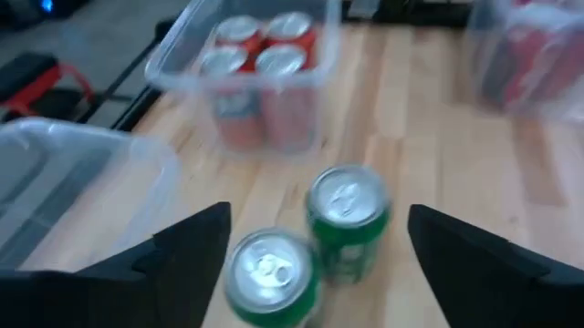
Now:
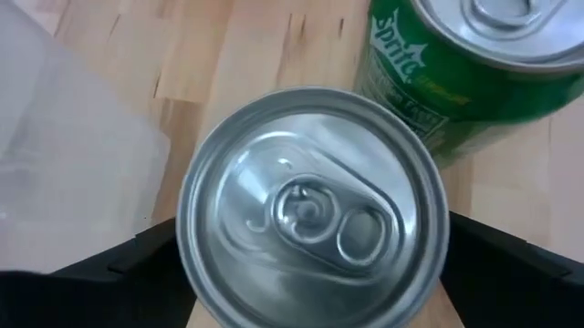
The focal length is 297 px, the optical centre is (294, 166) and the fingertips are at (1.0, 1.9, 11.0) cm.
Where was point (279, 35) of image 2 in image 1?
[282, 191]
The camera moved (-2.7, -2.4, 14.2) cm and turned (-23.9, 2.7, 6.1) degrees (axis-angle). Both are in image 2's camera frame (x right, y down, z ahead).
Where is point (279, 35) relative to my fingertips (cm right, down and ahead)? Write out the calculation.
In image 1: (282, 191)
Lens distortion: small, but the parallax is too slight for a reliable depth
Depth ≈ 21.0 cm
Right of the camera = (x − centre x) × depth ÷ focal length = (279 − 294) × 21.0 ÷ 297 = -1.1 cm
Down from the camera = (y − centre y) × depth ÷ focal length = (35 − 166) × 21.0 ÷ 297 = -9.3 cm
Offset = (right, down, depth) − fingertips = (-1.1, -9.3, 21.0) − (1.0, 1.9, 11.0) = (-2.1, -11.2, 10.0) cm
Between the fingers? no
